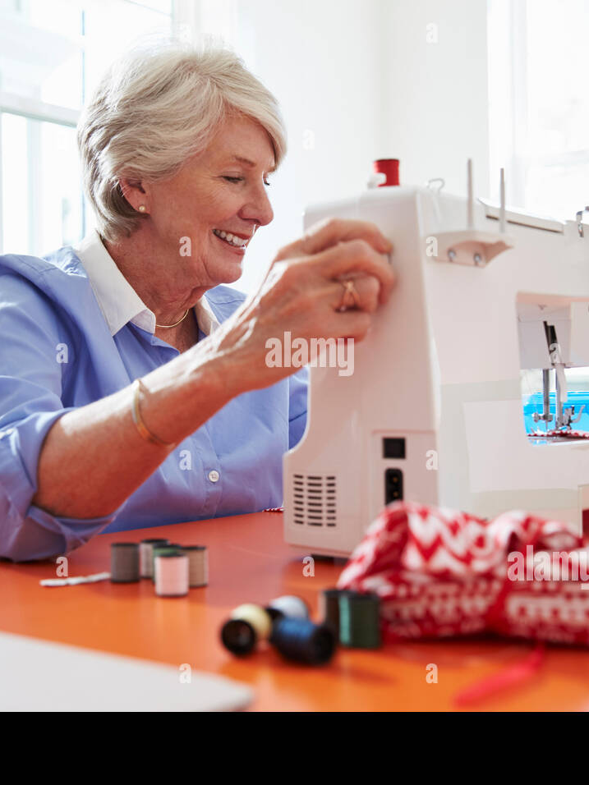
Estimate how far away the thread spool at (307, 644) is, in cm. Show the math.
Edges: (269, 642), (337, 642)
True size: about 4.9 cm
Size in the image = 337 - 269 = 68 px
Focal length: about 880 px
Distance from the camera = focal length * true size / size in the image = 880 * 4.9 / 68 = 63.4 cm
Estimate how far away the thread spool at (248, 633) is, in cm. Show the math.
Edges: (245, 604), (245, 657)
True size: about 4.0 cm
Size in the image = 657 - 604 = 53 px
Distance from the camera = focal length * true size / size in the image = 880 * 4.0 / 53 = 66.4 cm
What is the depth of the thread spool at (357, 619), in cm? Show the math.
Edges: (360, 591), (361, 649)
True size: about 4.5 cm
Size in the image = sqrt((361 - 360)^2 + (649 - 591)^2) = 58 px
Distance from the camera = focal length * true size / size in the image = 880 * 4.5 / 58 = 68.3 cm
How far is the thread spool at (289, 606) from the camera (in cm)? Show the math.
Edges: (264, 609), (307, 606)
True size: about 3.4 cm
Size in the image = sqrt((307 - 264)^2 + (609 - 606)^2) = 43 px
Distance from the camera = focal length * true size / size in the image = 880 * 3.4 / 43 = 69.6 cm
